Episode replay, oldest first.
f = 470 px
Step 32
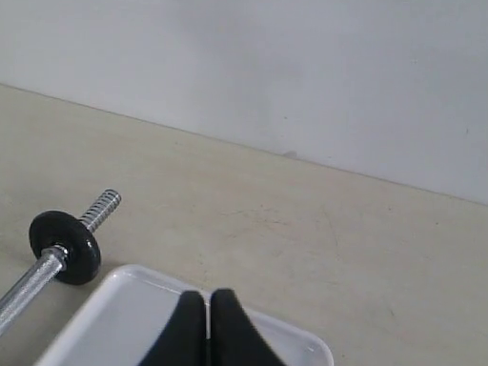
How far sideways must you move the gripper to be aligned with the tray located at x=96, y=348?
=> 115 mm left
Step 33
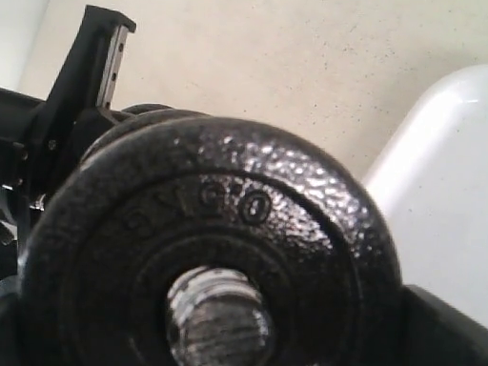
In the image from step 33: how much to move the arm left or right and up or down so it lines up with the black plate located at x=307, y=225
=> 19 mm right and 32 mm up
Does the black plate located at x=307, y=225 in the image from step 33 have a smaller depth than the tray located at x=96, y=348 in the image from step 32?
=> yep
